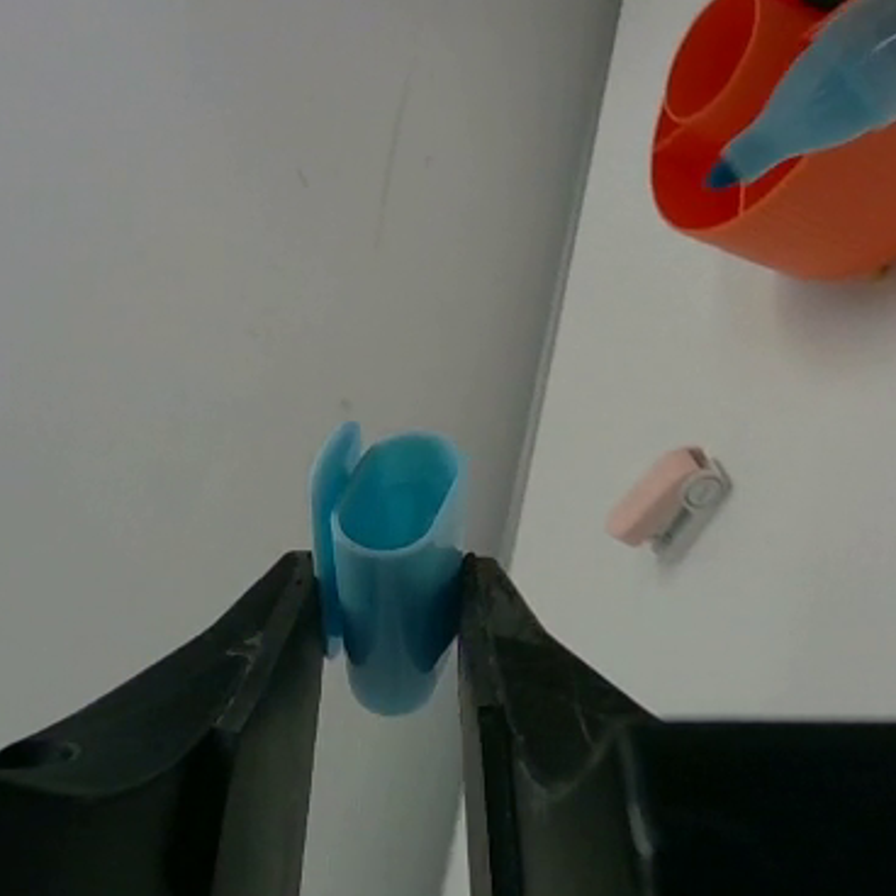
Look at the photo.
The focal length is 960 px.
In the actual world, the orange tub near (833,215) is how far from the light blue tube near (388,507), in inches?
Just about 13.3 inches.
